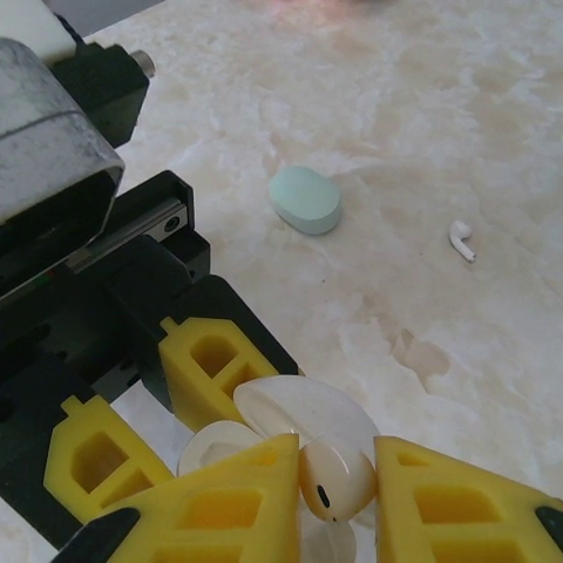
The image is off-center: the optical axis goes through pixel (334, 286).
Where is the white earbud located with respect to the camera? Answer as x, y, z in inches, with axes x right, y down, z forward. [0.0, 1.3, 3.3]
